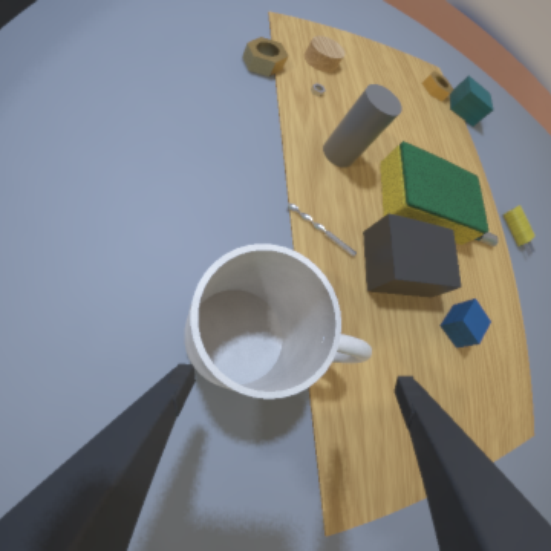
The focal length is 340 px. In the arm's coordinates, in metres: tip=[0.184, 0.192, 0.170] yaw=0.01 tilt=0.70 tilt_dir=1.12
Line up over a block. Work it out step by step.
Block: pixel (410, 257)
Where the gripper would land, going straight down: (243, 377)
Gap right in the image ≈ 0.112 m
Gap up in the image ≈ 0.093 m
Image right, in the arm's axes = (cos(yaw), sin(yaw)) = (cos(0.01), sin(0.01)) = (1.000, 0.010)
Image up, in the arm's axes = (-sin(yaw), cos(yaw)) = (-0.010, 1.000)
Move = gap right × image right + gap up × image up = 0.112 × (1.000, 0.010) + 0.093 × (-0.010, 1.000) = (0.111, 0.094) m
Target = tip + move = (0.184, 0.192) + (0.111, 0.094) = (0.295, 0.286) m
Distance to move = √(0.111² + 0.094²) = 0.145 m
Lined up before the move (within 0.02 m)? 0.145 ≥ 0.02, so no
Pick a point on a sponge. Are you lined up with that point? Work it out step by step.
Sponge: pixel (433, 192)
Where the gripper would land, going straight down: (243, 377)
Gap right in the image ≈ 0.145 m
Gap up in the image ≈ 0.162 m
Image right, in the arm's axes = (cos(yaw), sin(yaw)) = (cos(0.01), sin(0.01)) = (1.000, 0.010)
Image up, in the arm's axes = (-sin(yaw), cos(yaw)) = (-0.010, 1.000)
Move = gap right × image right + gap up × image up = 0.145 × (1.000, 0.010) + 0.162 × (-0.010, 1.000) = (0.143, 0.163) m
Target = tip + move = (0.184, 0.192) + (0.143, 0.163) = (0.327, 0.355) m
Distance to move = √(0.143² + 0.163²) = 0.217 m
Lined up (within 0.02 m)? 0.217 ≥ 0.02, so no
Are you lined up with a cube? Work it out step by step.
Cube: pixel (466, 323)
Where the gripper would land, going straight down: (243, 377)
Gap right in the image ≈ 0.181 m
Gap up in the image ≈ 0.049 m
Image right, in the arm's axes = (cos(yaw), sin(yaw)) = (cos(0.01), sin(0.01)) = (1.000, 0.010)
Image up, in the arm's axes = (-sin(yaw), cos(yaw)) = (-0.010, 1.000)
Move = gap right × image right + gap up × image up = 0.181 × (1.000, 0.010) + 0.049 × (-0.010, 1.000) = (0.181, 0.051) m
Target = tip + move = (0.184, 0.192) + (0.181, 0.051) = (0.365, 0.243) m
Distance to move = √(0.181² + 0.051²) = 0.188 m
Lined up (within 0.02 m)? 0.188 ≥ 0.02, so no
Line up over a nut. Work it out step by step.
Nut: pixel (264, 61)
Where the gripper would land, going straight down: (243, 377)
Gap right in the image ≈ -0.016 m (as if seen from straight overhead; perspective puts the point's pixel right of the landing spot)
Gap up in the image ≈ 0.281 m
Image right, in the arm's axes = (cos(yaw), sin(yaw)) = (cos(0.01), sin(0.01)) = (1.000, 0.010)
Image up, in the arm's axes = (-sin(yaw), cos(yaw)) = (-0.010, 1.000)
Move = gap right × image right + gap up × image up = -0.016 × (1.000, 0.010) + 0.281 × (-0.010, 1.000) = (-0.019, 0.281) m
Target = tip + move = (0.184, 0.192) + (-0.019, 0.281) = (0.165, 0.473) m
Distance to move = √((-0.019)² + 0.281²) = 0.282 m
Lined up before the move (within 0.02 m)? 0.282 ≥ 0.02, so no
